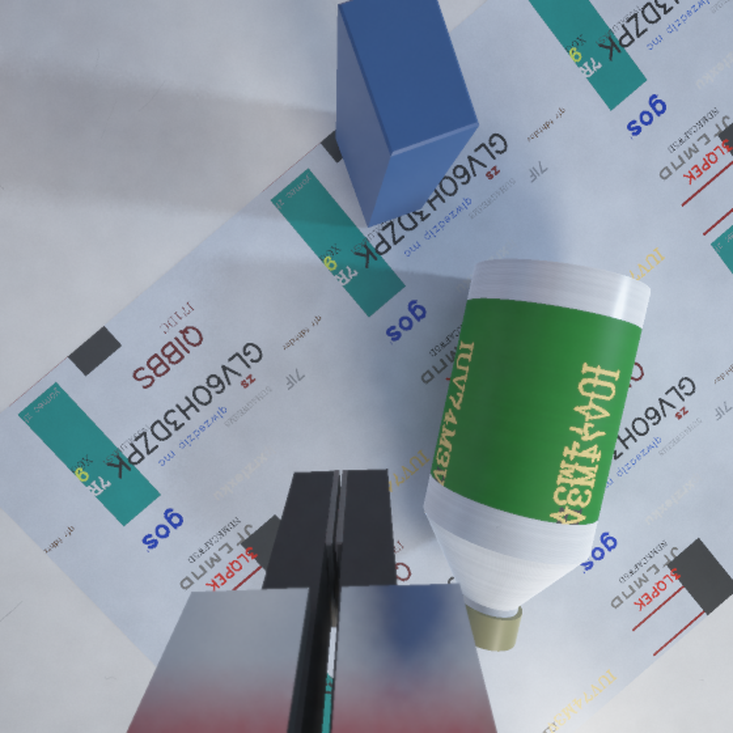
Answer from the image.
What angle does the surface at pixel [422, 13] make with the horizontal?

0 degrees.

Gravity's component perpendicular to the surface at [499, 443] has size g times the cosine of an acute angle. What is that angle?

35 degrees.

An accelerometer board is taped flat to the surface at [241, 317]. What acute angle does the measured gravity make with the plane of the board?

90 degrees.

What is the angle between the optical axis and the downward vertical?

5 degrees.

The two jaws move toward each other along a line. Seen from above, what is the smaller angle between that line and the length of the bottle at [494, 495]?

76 degrees.

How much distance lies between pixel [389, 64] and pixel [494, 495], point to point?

14.2cm.

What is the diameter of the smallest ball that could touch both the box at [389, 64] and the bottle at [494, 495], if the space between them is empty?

3.4cm.

